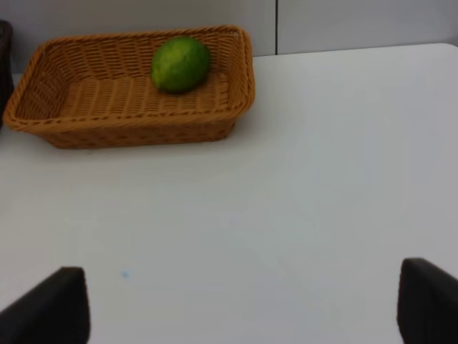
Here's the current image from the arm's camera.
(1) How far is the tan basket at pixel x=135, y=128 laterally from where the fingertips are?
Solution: 0.112 m left
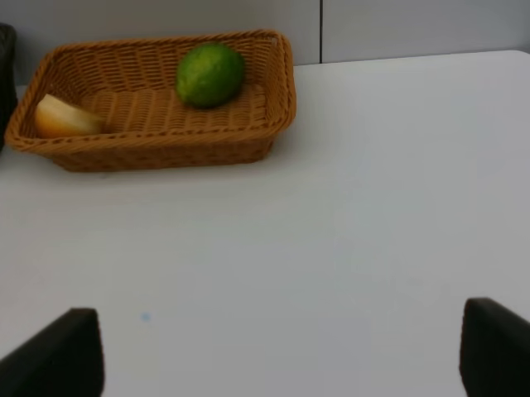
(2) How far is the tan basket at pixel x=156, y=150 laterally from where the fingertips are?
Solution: 0.112 m left
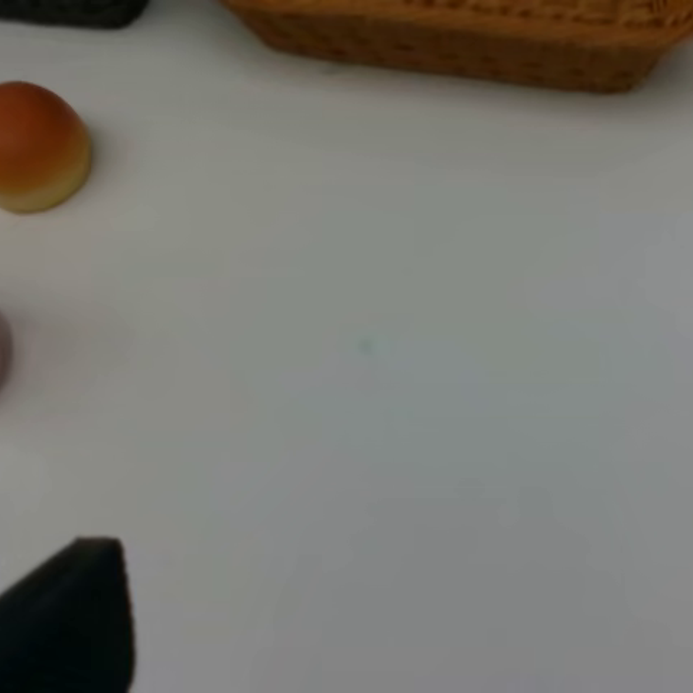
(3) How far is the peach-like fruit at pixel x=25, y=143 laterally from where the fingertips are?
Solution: 0.202 m left
